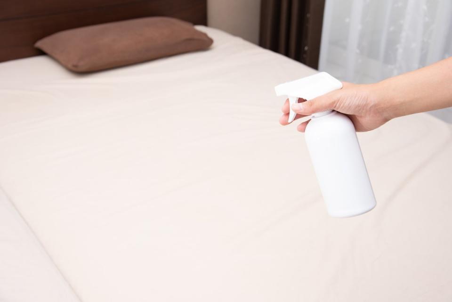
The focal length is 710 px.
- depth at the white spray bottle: 1.13m
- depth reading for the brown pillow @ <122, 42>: 2.13m
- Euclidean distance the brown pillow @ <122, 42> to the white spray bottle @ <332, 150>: 1.15m
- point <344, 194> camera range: 1.15m
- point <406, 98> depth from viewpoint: 1.25m
